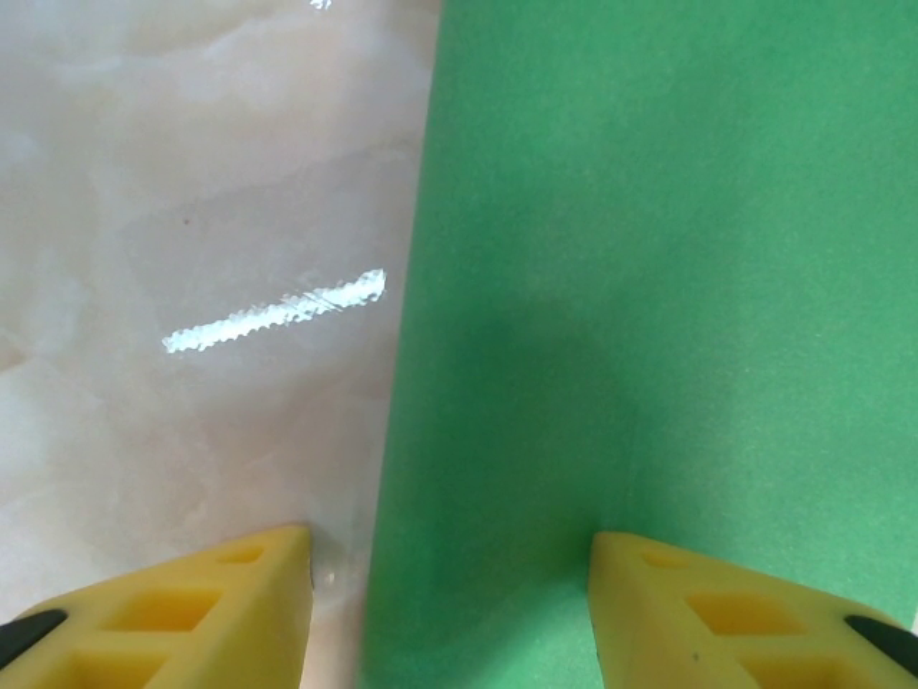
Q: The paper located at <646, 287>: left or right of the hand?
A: From what I can see, right.
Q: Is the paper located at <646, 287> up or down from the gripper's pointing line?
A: The gripper should go up.
